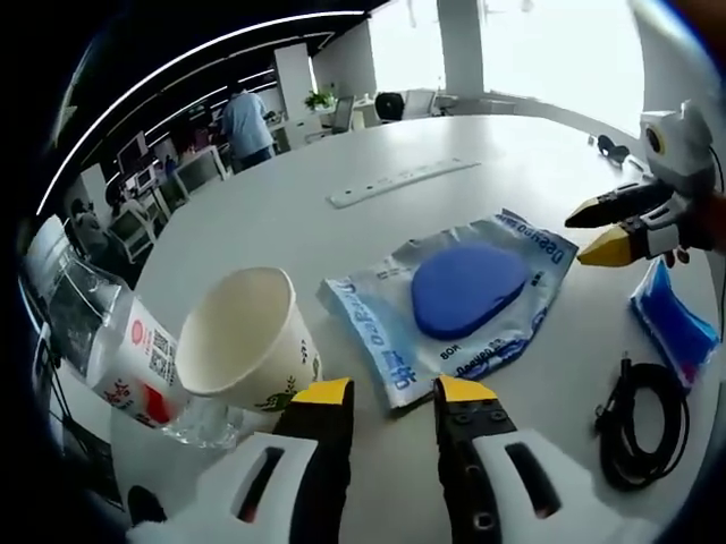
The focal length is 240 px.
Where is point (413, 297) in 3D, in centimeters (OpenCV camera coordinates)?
(2.1, 1.4, 17.9)

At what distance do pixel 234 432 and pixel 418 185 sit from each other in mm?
375

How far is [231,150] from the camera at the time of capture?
6.003 feet

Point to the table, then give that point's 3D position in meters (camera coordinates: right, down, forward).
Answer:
(284, 215), at (-0.154, -0.096, 0.333)

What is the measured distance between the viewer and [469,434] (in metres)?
0.066

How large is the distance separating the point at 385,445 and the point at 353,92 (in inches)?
212.90

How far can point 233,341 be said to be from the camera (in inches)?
4.58

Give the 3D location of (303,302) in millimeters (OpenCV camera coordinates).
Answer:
(-74, 21, 206)

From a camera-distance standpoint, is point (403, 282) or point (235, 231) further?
point (235, 231)

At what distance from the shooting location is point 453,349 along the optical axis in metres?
0.150

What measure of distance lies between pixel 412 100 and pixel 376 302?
2.409 m

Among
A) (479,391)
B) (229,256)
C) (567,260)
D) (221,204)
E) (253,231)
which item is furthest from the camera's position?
(221,204)

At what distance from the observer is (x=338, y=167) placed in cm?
46.2

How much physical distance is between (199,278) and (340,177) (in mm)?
299

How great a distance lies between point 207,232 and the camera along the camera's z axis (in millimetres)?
355

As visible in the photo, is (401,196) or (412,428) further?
(401,196)

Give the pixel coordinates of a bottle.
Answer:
(108, 340)

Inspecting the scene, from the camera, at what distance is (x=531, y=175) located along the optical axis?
359 millimetres

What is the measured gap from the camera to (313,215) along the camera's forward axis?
0.317 meters
